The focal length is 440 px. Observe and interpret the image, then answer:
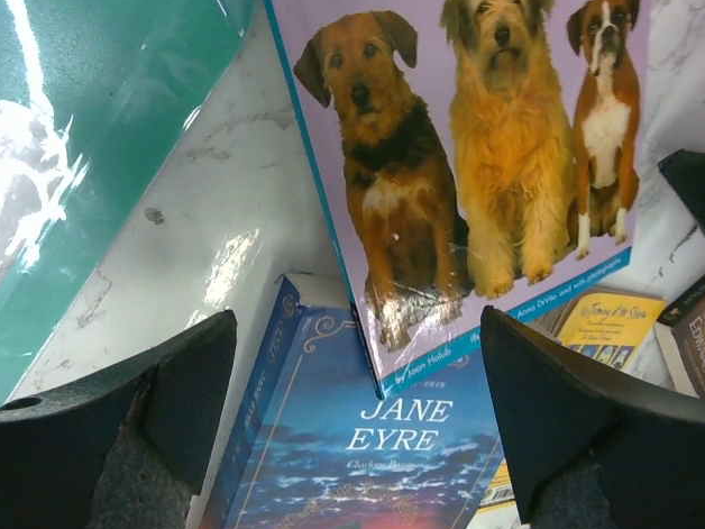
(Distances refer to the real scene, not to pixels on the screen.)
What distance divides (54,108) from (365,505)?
8.75 inches

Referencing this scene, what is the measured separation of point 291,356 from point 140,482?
0.086 meters

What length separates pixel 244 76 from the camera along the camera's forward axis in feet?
0.472

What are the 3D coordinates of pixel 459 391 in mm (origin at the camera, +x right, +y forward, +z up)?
(53, 217, -63)

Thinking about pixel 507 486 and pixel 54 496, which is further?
pixel 507 486

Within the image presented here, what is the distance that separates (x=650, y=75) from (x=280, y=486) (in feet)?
0.879

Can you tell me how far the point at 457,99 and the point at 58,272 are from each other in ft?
0.488

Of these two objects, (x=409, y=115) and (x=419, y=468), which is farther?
(x=419, y=468)

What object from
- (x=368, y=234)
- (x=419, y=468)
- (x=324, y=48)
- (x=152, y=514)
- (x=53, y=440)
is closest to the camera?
(x=53, y=440)

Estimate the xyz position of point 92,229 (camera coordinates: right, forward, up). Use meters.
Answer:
(-0.086, 0.146, 0.012)

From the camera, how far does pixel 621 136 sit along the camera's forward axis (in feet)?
0.625

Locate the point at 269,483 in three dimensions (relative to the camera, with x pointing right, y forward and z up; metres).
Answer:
(-0.037, 0.198, -0.099)

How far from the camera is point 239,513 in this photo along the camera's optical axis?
199 millimetres

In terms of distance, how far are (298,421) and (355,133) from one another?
120 millimetres

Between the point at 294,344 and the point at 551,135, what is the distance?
13.2cm

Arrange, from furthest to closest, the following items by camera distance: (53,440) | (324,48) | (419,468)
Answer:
(419,468), (324,48), (53,440)

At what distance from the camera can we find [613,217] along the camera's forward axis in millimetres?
206

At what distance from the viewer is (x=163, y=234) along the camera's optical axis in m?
0.156

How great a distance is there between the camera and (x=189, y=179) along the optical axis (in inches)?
5.96

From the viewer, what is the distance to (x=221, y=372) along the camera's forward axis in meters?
0.135

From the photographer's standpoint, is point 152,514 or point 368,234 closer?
point 152,514

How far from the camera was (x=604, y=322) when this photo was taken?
283 millimetres

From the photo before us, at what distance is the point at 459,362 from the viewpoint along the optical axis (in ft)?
0.682
